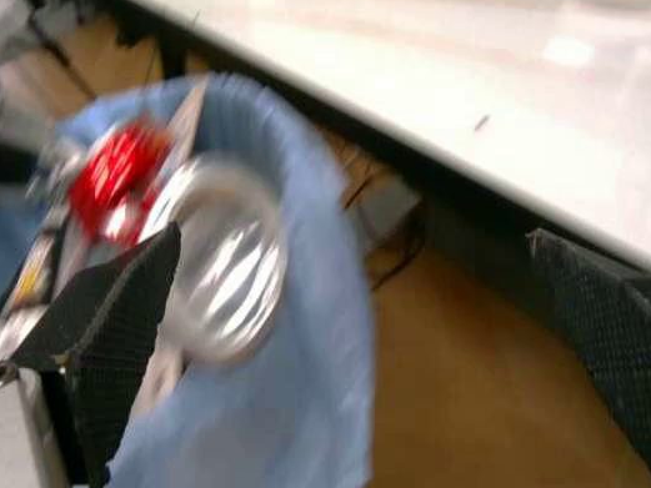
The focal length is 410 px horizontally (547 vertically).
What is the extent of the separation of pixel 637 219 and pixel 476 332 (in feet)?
3.01

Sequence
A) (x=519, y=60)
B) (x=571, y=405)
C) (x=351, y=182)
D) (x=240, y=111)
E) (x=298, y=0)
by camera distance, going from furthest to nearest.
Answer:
1. (x=351, y=182)
2. (x=571, y=405)
3. (x=298, y=0)
4. (x=519, y=60)
5. (x=240, y=111)

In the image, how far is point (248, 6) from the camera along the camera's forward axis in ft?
1.43

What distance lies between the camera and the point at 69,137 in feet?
0.89

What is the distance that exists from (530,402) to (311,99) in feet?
2.91

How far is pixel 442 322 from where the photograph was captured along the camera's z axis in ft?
3.64

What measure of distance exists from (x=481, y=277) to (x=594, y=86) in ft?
3.02

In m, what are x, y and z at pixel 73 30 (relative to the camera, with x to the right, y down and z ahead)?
(-1.551, -0.983, 2.369)

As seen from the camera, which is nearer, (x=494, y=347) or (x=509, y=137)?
(x=509, y=137)

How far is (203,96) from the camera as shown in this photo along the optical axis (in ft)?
0.89

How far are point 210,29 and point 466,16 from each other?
0.835 ft

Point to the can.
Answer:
(121, 172)

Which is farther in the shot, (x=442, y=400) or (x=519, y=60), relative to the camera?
(x=442, y=400)

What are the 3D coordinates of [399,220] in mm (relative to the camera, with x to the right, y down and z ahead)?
(228, -57, 1265)

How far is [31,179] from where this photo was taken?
255 mm

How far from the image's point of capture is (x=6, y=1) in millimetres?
229

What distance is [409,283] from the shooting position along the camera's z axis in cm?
119.1

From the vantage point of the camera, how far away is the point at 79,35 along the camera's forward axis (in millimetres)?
2306
